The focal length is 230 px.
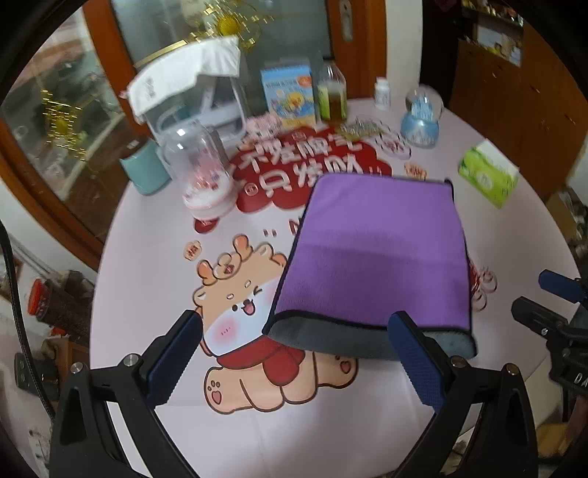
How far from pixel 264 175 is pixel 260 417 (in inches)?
17.03

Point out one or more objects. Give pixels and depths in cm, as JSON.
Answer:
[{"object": "cartoon-printed table", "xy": [154, 257], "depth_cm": 38.3}, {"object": "folded towel", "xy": [371, 257], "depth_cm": 32.0}]

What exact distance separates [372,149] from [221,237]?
1.268ft

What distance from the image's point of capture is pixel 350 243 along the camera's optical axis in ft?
1.108

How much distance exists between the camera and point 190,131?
314mm

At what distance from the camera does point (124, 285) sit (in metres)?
0.359

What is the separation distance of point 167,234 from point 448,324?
0.518 metres

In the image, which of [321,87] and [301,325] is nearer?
[301,325]

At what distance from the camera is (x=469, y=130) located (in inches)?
19.92

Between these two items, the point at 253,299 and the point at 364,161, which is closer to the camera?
the point at 253,299

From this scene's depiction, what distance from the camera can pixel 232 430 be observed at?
218mm

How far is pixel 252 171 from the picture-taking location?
0.472m

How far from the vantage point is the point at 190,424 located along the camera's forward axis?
222mm

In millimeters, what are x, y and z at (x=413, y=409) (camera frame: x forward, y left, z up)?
(203, -153, -203)

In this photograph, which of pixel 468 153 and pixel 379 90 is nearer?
pixel 468 153

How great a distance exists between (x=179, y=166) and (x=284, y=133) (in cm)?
32.7

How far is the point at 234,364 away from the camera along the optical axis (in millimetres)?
268

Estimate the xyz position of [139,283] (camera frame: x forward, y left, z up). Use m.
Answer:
(0.357, 0.293, -0.066)
